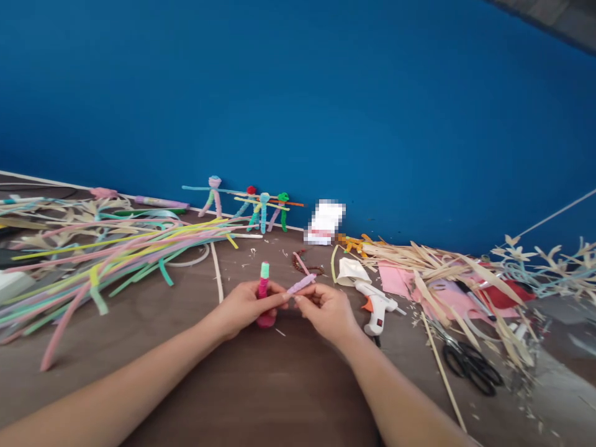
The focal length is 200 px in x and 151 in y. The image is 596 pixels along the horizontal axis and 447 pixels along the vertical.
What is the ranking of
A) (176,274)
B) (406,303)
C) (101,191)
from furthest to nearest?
1. (101,191)
2. (406,303)
3. (176,274)

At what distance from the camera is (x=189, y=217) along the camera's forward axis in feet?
1.708

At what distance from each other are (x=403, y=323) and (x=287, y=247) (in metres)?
0.321

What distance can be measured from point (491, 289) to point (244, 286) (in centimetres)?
61.5

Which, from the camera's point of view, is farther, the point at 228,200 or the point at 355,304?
the point at 228,200

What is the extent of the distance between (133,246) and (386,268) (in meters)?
0.530

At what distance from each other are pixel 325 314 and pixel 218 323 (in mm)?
131

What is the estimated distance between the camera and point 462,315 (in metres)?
0.416

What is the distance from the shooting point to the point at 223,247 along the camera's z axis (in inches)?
17.80

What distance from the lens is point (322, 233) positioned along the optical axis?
1.763 feet

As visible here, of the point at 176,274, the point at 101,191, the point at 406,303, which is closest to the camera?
the point at 176,274

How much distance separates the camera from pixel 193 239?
414 millimetres

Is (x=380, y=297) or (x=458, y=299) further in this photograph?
(x=458, y=299)

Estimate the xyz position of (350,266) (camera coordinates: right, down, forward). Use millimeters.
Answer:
(120, 130, 451)

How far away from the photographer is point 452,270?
20.25 inches

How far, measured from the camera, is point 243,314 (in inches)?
10.31

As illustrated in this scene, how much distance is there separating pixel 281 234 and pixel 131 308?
324 millimetres

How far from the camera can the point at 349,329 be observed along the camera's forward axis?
260 millimetres

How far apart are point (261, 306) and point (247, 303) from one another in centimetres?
1.9

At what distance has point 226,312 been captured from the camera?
0.260 metres

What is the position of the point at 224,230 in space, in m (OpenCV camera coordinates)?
(-0.157, 0.019, 0.455)

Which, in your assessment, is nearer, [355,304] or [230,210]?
[355,304]

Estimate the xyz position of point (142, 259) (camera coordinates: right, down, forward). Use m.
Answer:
(-0.246, 0.076, 0.351)
